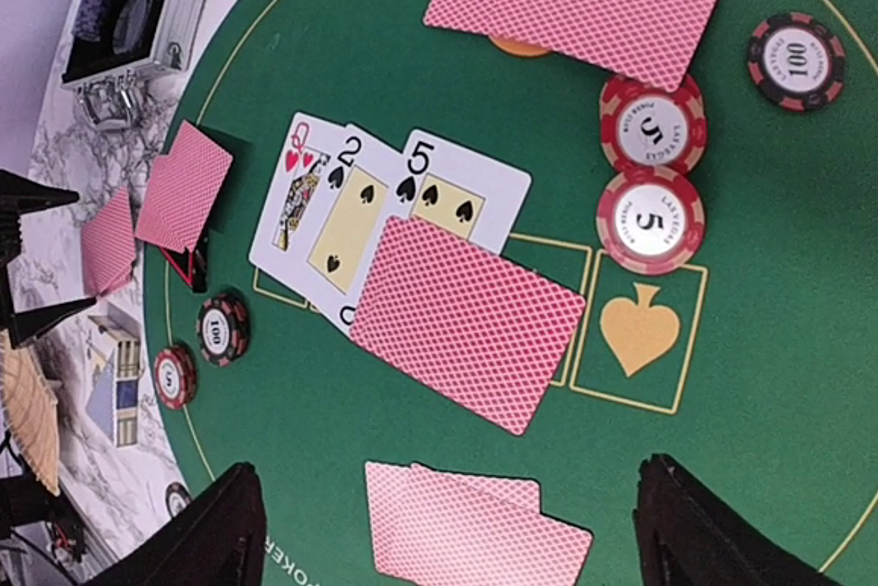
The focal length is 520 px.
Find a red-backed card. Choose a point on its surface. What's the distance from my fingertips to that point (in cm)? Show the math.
Where the fingertips would meet: pixel (452, 495), depth ~ 9.4 cm
Red-backed card: pixel (451, 313), depth ~ 22.2 cm
Forward = object depth - fingertip depth = 22.2 - 9.4 = 12.8 cm
Right of the fingertips ~ 0.1 cm
Down from the fingertips ~ -1.6 cm
Distance = sqrt(forward**2 + right**2 + down**2) = sqrt(12.8**2 + 0.1**2 + (-1.6)**2) = 12.9 cm
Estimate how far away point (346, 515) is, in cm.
23.9
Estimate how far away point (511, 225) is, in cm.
21.2
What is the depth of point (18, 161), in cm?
54.0
